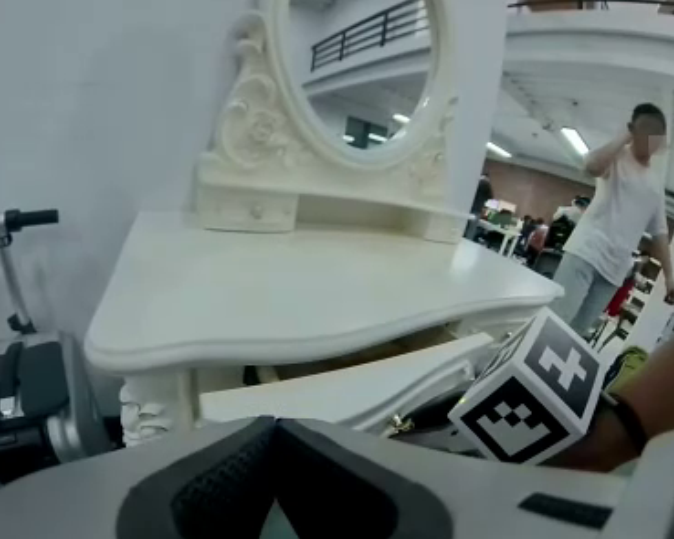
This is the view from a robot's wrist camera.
Q1. Does the spot at pixel <75, 496> appear closer to the camera than the spot at pixel <276, 269> in this picture?
A1. yes

Q2. How far is the spot at pixel <147, 247> from me, looking through this camera?
A2. 32.9 centimetres

Q3. Find the distance between the spot at pixel <479, 159> and the spot at pixel <276, 269>.
A3. 97.6 centimetres

Q4. Range to the spot at pixel <291, 158>?
A4. 58.2 centimetres

Q5. Estimate, in the real 3D scene, the distance from the spot at pixel <147, 247> to the spot at pixel <101, 130>.
A5. 30.4 centimetres

Q6. I need to know: is the spot at pixel <479, 159> over 59 centimetres from the camera?
A6. yes

Q7. Verify: the spot at pixel <101, 130> has smaller depth from the camera than the spot at pixel <304, 94>.
A7. yes

